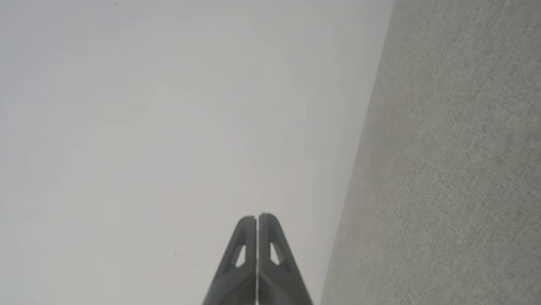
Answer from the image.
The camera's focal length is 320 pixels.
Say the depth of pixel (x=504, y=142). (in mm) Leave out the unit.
170
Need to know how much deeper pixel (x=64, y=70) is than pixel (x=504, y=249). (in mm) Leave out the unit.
304
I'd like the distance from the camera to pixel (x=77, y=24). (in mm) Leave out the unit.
452
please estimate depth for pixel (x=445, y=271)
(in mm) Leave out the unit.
211
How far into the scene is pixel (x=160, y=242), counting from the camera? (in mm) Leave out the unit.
602
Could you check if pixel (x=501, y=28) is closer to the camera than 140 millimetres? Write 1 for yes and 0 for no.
0
